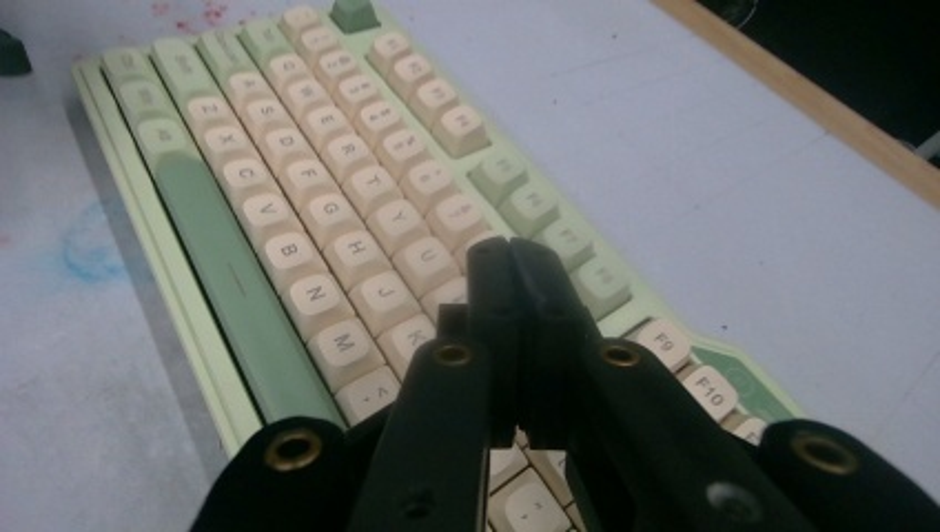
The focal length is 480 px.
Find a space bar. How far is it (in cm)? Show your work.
Position in the image: (276, 364)
Edge pixels: (216, 311), (266, 284)
Apparent span = sqrt((266 - 216)**2 + (311 - 284)**2) = 57 px
Physical span ~ 1.6 cm
Distance from the camera = focal length * physical span / apparent span = 480 * 1.6 / 57 = 13.5 cm
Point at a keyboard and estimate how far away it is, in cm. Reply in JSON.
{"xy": [318, 171], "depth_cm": 17.6}
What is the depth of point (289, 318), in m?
0.15
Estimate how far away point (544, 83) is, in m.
0.29
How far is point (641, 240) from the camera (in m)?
0.23
